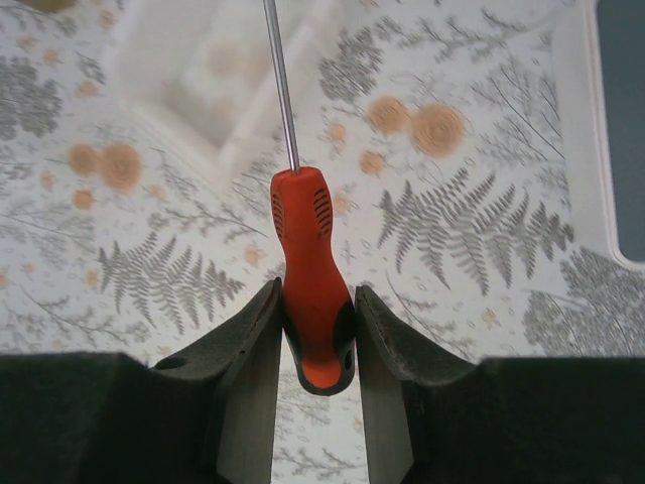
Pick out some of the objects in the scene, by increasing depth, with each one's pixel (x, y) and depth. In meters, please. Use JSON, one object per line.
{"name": "white plastic tray", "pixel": [575, 47], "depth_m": 0.253}
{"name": "white plastic tray", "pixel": [154, 41], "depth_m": 0.304}

